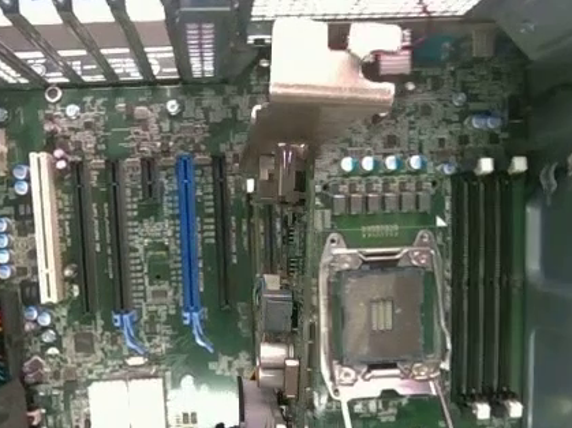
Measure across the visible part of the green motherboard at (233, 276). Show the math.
True size ≈ 31.0 cm
Edge pixels: (11, 276), (522, 276)
Apparent size = 522 − 11 = 511 px
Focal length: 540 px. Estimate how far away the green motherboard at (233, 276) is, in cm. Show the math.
Distance = focal length × true size ÷ apparent size = 540 × 31.0 ÷ 511 = 32.8 cm
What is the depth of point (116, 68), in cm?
28.2
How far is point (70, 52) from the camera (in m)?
0.254
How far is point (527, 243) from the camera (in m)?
0.328
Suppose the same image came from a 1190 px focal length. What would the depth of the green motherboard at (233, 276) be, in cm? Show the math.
Distance = focal length × true size ÷ apparent size = 1190 × 31.0 ÷ 511 = 72.2 cm
